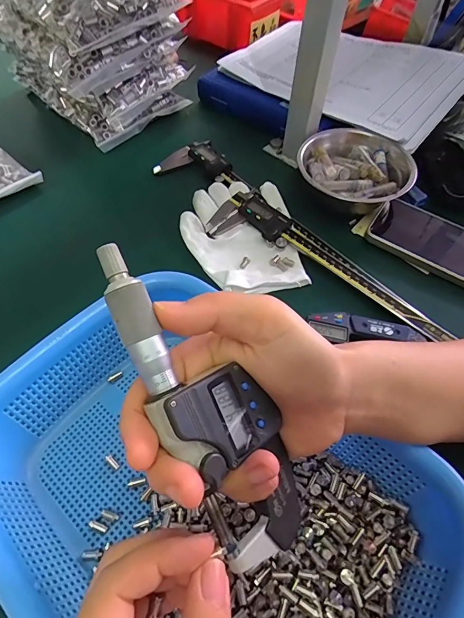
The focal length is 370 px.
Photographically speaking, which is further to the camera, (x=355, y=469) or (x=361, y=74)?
(x=361, y=74)

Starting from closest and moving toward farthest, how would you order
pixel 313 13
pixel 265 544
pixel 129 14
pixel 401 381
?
1. pixel 265 544
2. pixel 401 381
3. pixel 313 13
4. pixel 129 14

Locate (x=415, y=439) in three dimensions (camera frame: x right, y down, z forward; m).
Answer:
(0.106, 0.075, 0.214)

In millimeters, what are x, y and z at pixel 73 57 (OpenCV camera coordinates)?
(-177, -281, 416)

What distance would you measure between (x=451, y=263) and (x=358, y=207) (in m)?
0.11

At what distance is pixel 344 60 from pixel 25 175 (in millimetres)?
450

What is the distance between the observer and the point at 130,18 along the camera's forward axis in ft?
1.37

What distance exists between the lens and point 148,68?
48.5 centimetres

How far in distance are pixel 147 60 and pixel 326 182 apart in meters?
0.28

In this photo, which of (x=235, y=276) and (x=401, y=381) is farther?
(x=235, y=276)

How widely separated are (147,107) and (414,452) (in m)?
0.51

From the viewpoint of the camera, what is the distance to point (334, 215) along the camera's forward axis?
1.424ft

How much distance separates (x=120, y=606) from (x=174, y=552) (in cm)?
2.4

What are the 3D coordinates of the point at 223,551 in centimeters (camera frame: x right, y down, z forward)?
(-0.3, 10.1, 15.5)

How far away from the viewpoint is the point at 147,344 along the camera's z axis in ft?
0.51

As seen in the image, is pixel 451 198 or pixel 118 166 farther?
pixel 118 166

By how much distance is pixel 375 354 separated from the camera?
193mm

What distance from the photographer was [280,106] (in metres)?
0.49

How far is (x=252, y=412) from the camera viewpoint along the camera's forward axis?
170mm

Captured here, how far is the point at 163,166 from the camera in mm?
482

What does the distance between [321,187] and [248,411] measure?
303 mm

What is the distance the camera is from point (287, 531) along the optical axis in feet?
0.57

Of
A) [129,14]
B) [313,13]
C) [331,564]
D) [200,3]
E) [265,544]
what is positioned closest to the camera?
[265,544]
